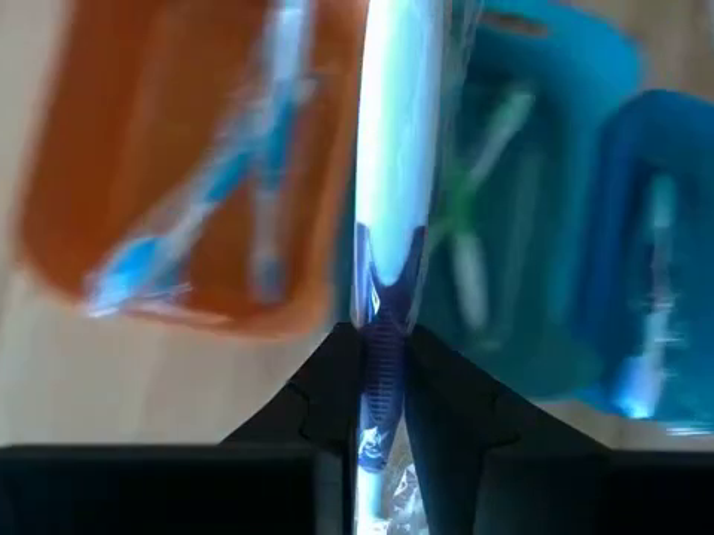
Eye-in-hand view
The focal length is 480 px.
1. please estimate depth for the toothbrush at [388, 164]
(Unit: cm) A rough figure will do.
Approx. 8 centimeters.
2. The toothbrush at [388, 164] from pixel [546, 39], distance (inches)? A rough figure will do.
Approx. 9 inches.
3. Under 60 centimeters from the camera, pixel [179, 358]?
Yes.
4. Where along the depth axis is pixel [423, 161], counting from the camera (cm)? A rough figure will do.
Approx. 9 centimeters.
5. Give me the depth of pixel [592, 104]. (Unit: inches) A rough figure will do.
Approx. 12 inches.
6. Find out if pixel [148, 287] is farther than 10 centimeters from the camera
Yes.
